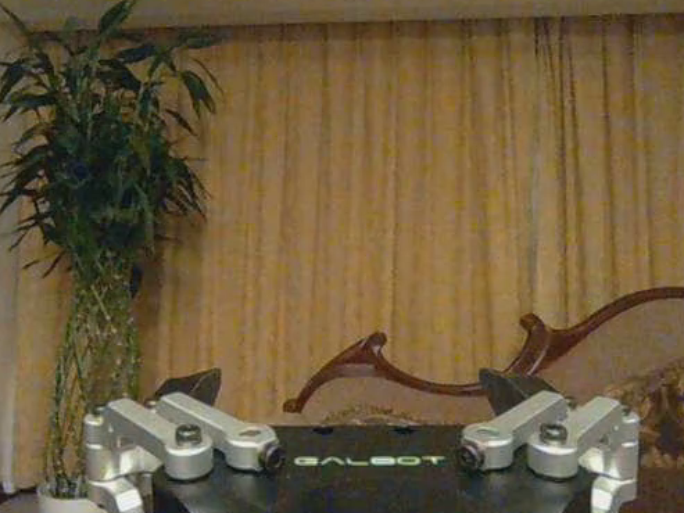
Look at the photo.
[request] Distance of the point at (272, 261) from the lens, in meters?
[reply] Maybe 2.602 m.
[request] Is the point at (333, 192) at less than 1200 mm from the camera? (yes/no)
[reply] No
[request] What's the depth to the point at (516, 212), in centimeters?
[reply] Estimated at 252.6 cm.
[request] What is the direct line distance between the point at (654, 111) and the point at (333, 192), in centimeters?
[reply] It's about 152.3 cm.
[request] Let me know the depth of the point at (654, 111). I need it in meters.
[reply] It's roughly 2.542 m from the lens.
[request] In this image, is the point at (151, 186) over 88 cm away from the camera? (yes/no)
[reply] Yes
